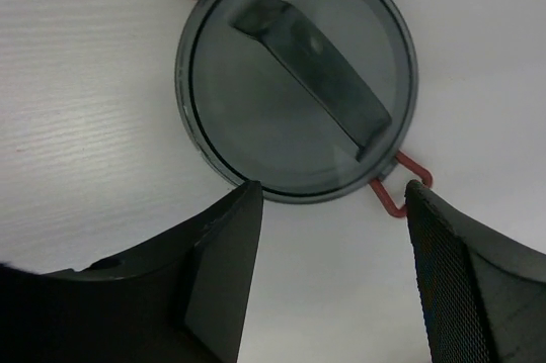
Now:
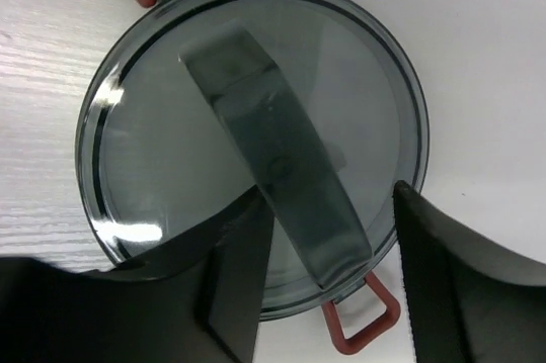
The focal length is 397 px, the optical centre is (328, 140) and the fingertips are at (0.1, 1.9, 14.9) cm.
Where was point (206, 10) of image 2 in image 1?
out of view
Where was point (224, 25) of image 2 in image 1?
out of view
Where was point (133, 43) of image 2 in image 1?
[193, 28]
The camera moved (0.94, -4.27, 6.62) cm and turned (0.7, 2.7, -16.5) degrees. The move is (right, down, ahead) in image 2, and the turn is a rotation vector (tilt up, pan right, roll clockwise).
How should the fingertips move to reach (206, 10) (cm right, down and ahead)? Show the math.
Match in image 1: out of view, so can't triangulate
Estimated depth: about 13.7 cm
Right of the camera = (x - centre x) * depth / focal length = (206 - 328) * 13.7 / 397 = -4.2 cm
Down from the camera = (y - centre y) * depth / focal length = (10 - 140) * 13.7 / 397 = -4.5 cm
From the fingertips = (right, down, depth) - fingertips = (-4.2, -4.5, 13.7) - (0.1, 1.9, 14.9) = (-4.3, -6.4, -1.2) cm
Between the fingers? no
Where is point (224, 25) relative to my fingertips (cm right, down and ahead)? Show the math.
Match in image 1: out of view, so can't triangulate
Estimated depth: about 13.7 cm
Right of the camera = (x - centre x) * depth / focal length = (224 - 328) * 13.7 / 397 = -3.6 cm
Down from the camera = (y - centre y) * depth / focal length = (25 - 140) * 13.7 / 397 = -4.0 cm
From the fingertips = (right, down, depth) - fingertips = (-3.6, -4.0, 13.7) - (0.1, 1.9, 14.9) = (-3.7, -5.9, -1.2) cm
Between the fingers? no
